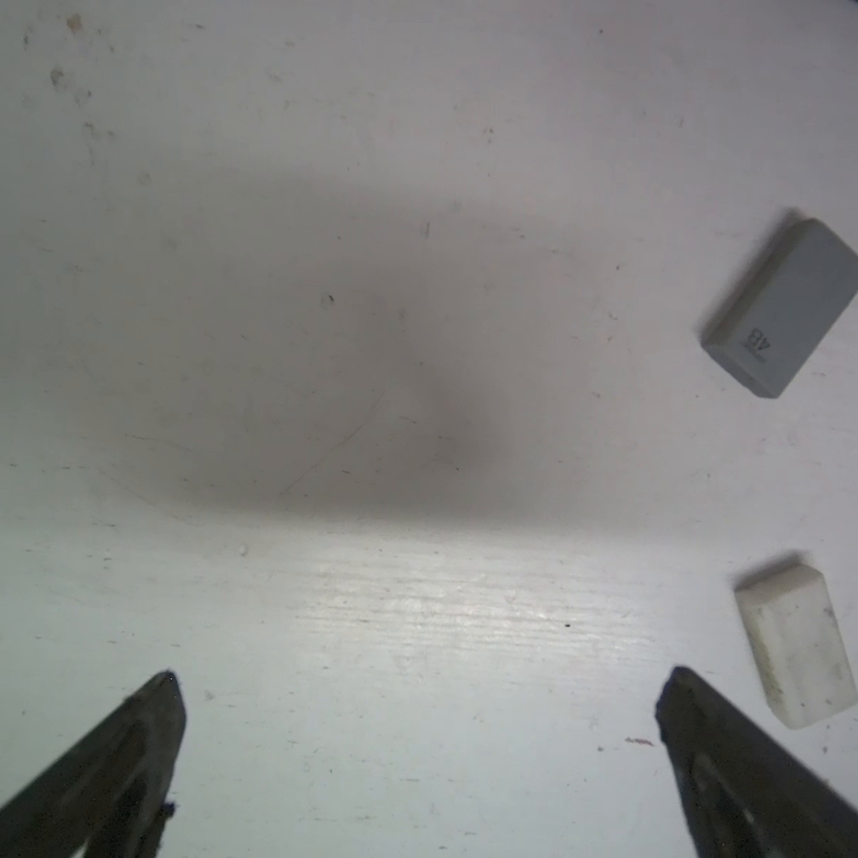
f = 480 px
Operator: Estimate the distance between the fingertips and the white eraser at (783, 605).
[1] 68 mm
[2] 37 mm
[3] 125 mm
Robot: 3
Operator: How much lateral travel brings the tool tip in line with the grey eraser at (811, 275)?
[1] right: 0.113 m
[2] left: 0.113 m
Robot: 1
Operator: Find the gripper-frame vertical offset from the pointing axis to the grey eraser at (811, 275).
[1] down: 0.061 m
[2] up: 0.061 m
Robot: 2
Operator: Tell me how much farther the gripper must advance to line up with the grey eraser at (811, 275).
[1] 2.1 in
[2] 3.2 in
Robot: 2
